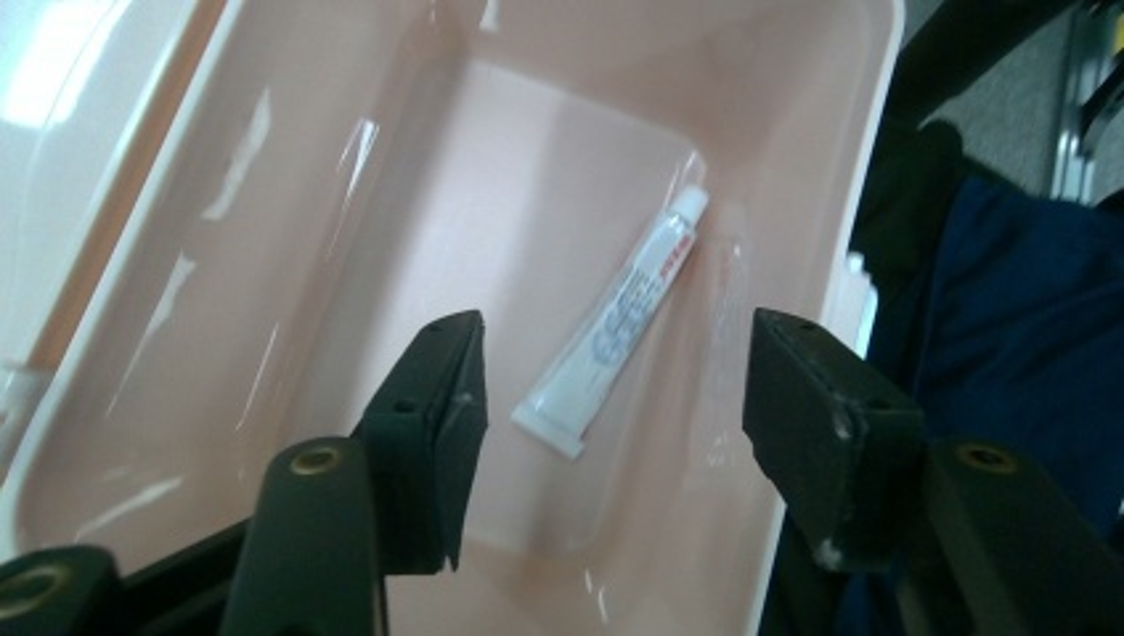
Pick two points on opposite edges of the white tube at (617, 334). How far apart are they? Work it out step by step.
Physical size ≈ 11.4 cm
Opposite edges: (541, 438), (694, 231)
Size in pixels = sqrt((694 - 541)^2 + (438 - 231)^2) = 257 px
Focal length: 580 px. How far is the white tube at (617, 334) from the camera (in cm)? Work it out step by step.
Distance = focal length * physical size / size in pixels = 580 * 11.4 / 257 = 25.7 cm
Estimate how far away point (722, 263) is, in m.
0.239
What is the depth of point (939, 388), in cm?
31.1
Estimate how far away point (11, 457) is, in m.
0.112
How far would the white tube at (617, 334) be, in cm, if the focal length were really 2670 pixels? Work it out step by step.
Distance = focal length * physical size / size in pixels = 2670 * 11.4 / 257 = 118.4 cm
